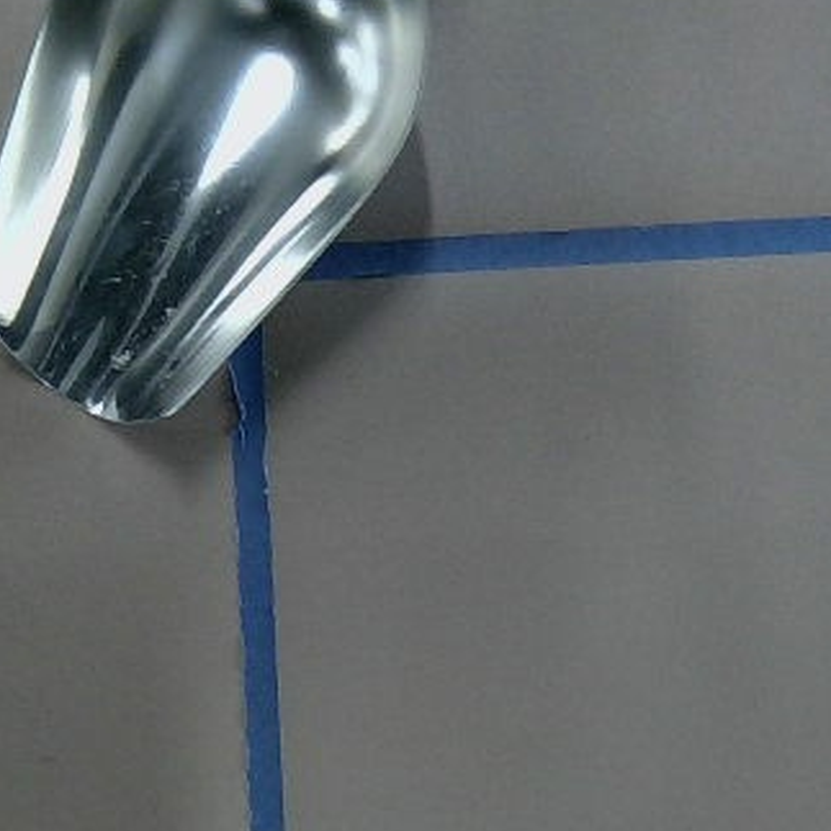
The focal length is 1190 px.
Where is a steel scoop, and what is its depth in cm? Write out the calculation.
Location: (209, 114)
Edge pixels: (16, 107), (346, 222)
Apparent size = √((346 − 16)² + (222 − 107)²) = 349 px
Physical size ≈ 9.1 cm
Depth = focal length × physical size / apparent size = 1190 × 9.1 / 349 = 31.0 cm
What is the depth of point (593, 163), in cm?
33.7
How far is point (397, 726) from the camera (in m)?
0.342
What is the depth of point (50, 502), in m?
0.343
